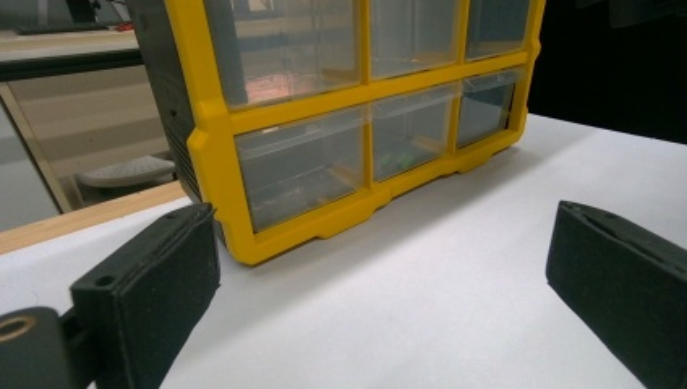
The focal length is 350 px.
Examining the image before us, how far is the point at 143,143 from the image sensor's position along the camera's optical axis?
4.012 ft

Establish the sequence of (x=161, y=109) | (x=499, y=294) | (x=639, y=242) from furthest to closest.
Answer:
(x=161, y=109) → (x=499, y=294) → (x=639, y=242)

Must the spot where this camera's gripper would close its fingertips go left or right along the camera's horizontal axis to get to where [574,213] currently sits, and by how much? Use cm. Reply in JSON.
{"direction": "right", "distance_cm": 4.4}

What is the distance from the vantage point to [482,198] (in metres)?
0.354

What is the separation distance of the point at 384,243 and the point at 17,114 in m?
1.232

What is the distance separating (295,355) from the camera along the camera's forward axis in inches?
8.16

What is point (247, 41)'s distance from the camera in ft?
0.716

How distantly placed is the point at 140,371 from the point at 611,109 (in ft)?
3.023

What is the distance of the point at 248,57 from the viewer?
22.3 cm

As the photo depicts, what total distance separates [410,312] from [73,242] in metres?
0.307

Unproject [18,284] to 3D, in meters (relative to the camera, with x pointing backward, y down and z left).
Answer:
(-0.274, 0.071, 0.256)

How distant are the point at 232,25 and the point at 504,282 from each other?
0.818 feet

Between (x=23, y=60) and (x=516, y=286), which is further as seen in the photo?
(x=23, y=60)

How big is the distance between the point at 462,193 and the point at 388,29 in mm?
178

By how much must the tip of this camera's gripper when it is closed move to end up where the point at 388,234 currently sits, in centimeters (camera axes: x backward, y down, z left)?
(-19.5, 2.7, -2.9)

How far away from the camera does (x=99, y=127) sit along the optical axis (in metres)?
1.128

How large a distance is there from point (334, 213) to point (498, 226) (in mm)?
146

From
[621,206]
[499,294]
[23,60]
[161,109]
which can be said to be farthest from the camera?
[23,60]

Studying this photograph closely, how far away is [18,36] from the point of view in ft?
3.338

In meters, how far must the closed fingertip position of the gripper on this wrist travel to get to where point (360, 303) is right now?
0.144

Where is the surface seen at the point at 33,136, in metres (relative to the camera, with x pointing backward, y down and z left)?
(-1.041, -0.172, 0.928)

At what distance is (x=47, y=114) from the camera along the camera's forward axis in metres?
1.042

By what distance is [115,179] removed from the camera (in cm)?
150.5

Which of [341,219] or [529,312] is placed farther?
[341,219]

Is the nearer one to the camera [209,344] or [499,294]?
[209,344]

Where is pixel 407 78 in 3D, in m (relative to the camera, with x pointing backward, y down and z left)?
(-0.308, -0.101, -0.055)

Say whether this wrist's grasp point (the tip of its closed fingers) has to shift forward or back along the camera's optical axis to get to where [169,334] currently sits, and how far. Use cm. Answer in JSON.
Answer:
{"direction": "back", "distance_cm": 4.1}
